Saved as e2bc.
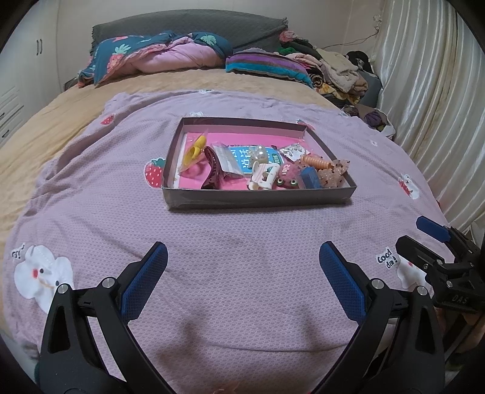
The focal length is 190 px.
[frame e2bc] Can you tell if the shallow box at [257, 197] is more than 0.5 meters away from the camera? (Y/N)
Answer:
N
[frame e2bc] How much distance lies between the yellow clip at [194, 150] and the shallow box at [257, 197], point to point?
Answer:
roughly 0.130 meters
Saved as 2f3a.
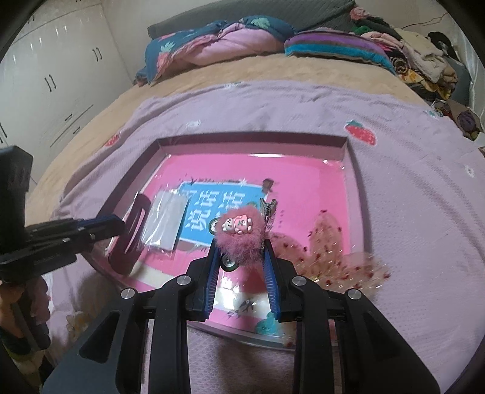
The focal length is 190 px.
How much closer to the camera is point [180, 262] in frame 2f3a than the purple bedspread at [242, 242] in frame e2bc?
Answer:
0.044 meters
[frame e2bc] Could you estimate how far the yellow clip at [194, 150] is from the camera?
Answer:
roughly 0.289 meters
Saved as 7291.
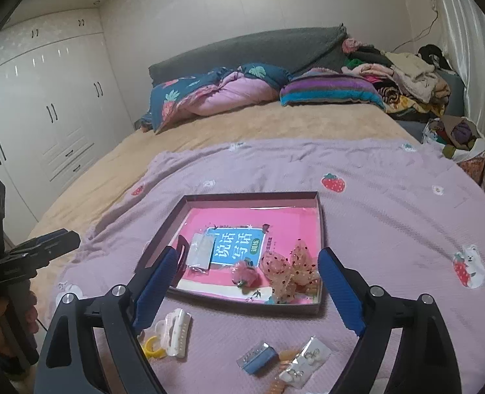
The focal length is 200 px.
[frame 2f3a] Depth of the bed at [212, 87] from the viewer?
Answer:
roughly 0.465 meters
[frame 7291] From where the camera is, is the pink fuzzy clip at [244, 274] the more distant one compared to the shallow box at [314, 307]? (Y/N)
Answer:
Y
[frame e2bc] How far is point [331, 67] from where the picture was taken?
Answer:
roughly 1.349 meters
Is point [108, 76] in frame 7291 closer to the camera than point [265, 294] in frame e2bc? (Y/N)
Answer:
N
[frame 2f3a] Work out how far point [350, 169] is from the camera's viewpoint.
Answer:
roughly 0.188 meters
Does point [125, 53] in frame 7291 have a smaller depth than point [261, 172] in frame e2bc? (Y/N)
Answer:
N
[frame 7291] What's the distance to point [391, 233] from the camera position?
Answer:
roughly 0.273 meters
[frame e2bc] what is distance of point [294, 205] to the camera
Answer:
roughly 0.272 meters
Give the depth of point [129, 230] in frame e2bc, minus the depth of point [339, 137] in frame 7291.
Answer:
-0.411 meters
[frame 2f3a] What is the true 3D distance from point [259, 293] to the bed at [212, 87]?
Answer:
roughly 0.524 meters
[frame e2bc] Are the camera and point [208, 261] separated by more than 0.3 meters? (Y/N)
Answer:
N
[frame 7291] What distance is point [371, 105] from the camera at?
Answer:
roughly 0.860 meters
